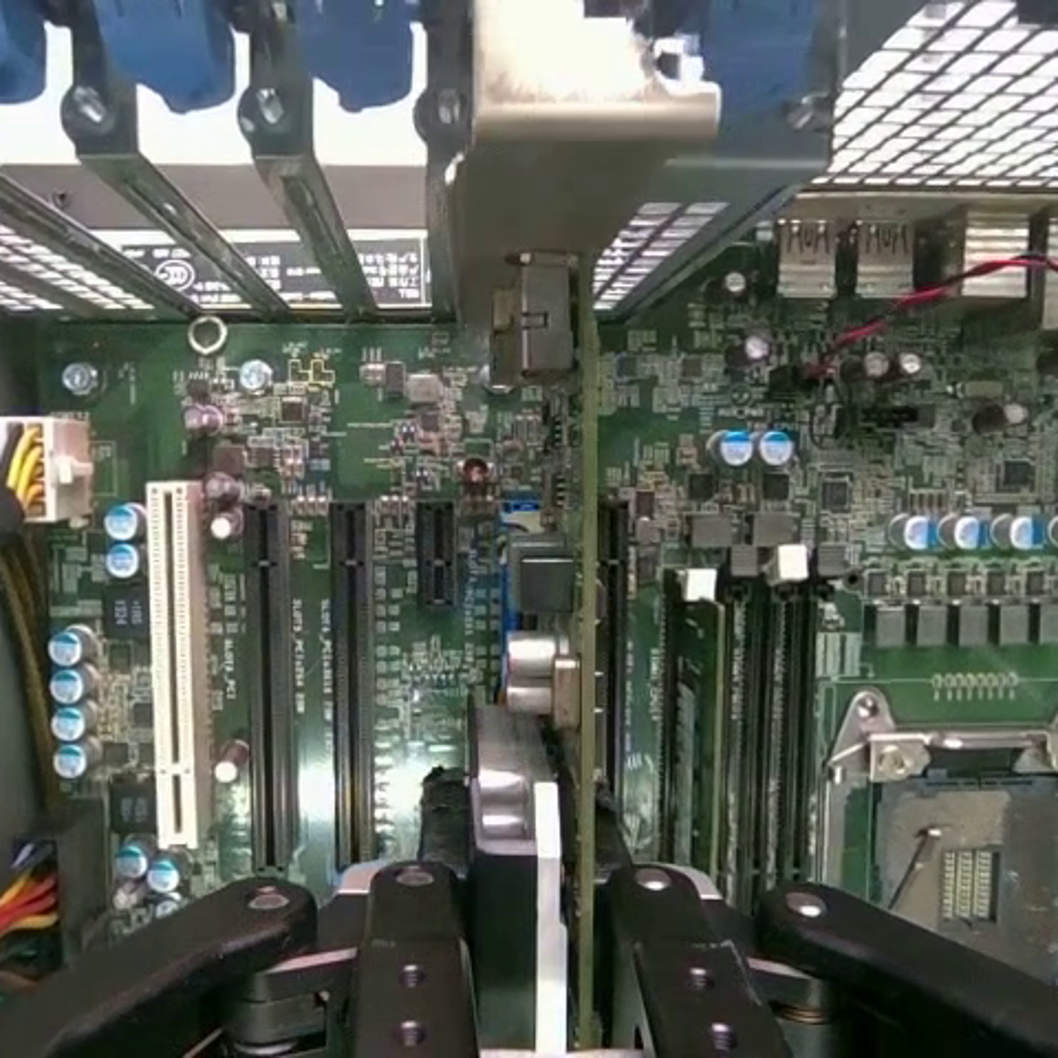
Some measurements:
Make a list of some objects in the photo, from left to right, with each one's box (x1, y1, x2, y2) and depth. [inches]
blue capacitor: [48, 666, 97, 705]; 8.0 in
blue capacitor: [53, 738, 101, 780]; 8.1 in
blue plastic clip: [95, 0, 236, 112]; 3.5 in
blue capacitor: [104, 542, 143, 580]; 8.0 in
blue capacitor: [104, 503, 145, 542]; 8.0 in
white PCI slot: [145, 481, 212, 849]; 7.7 in
black PCIe slot: [242, 500, 298, 868]; 8.3 in
blue plastic clip: [298, 0, 412, 112]; 3.5 in
black PCIe slot: [331, 503, 377, 868]; 8.1 in
black RAM slot: [417, 500, 456, 608]; 8.0 in
black PCIe slot: [597, 498, 630, 800]; 8.1 in
blue plastic clip: [701, 0, 818, 121]; 3.5 in
black PCIe slot: [727, 584, 778, 913]; 8.5 in
black PCIe slot: [771, 586, 818, 884]; 8.3 in

